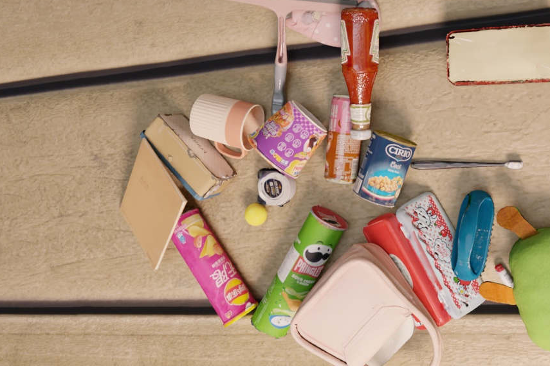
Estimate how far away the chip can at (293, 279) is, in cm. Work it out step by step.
Edge pixels: (333, 211), (265, 333)
True span parallel to the image plane: about 24.2 cm
Span in pixels = sqrt((333 - 265)^2 + (333 - 211)^2) = 140 px
Focal length: about 590 px
Depth = focal length * true span / span in pixels = 590 * 24.2 / 140 = 102.0 cm
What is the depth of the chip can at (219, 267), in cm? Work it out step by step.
Edge pixels: (180, 216), (243, 316)
True span parallel to the image plane: about 21.3 cm
Span in pixels = sqrt((243 - 180)^2 + (316 - 216)^2) = 118 px
Depth = focal length * true span / span in pixels = 590 * 21.3 / 118 = 106.5 cm
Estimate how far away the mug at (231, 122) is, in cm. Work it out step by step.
Edge pixels: (191, 106), (263, 124)
True span parallel to the image plane: about 13.0 cm
Span in pixels = sqrt((263 - 191)^2 + (124 - 106)^2) = 74 px
Depth = focal length * true span / span in pixels = 590 * 13.0 / 74 = 103.6 cm
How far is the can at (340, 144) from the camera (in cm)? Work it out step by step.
Edge pixels: (348, 96), (338, 183)
True span parallel to the image plane: about 14.8 cm
Span in pixels = sqrt((348 - 338)^2 + (183 - 96)^2) = 88 px
Depth = focal length * true span / span in pixels = 590 * 14.8 / 88 = 99.2 cm
